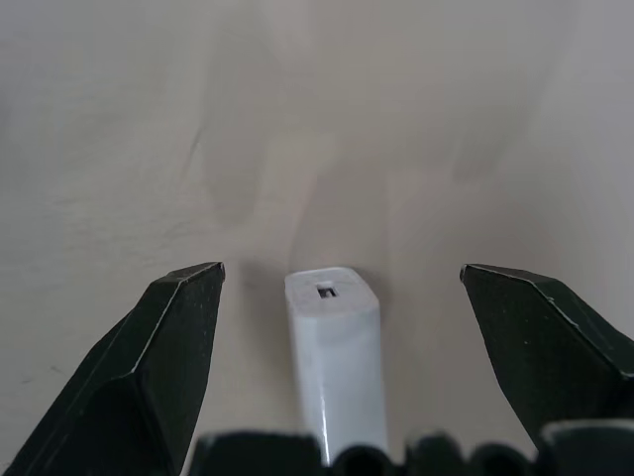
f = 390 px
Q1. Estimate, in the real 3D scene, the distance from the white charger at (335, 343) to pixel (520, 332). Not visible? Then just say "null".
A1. 3.9 centimetres.

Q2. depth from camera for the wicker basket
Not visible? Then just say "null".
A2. null

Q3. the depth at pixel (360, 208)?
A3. 12.1 centimetres.

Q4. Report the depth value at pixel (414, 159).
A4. 11.9 centimetres.

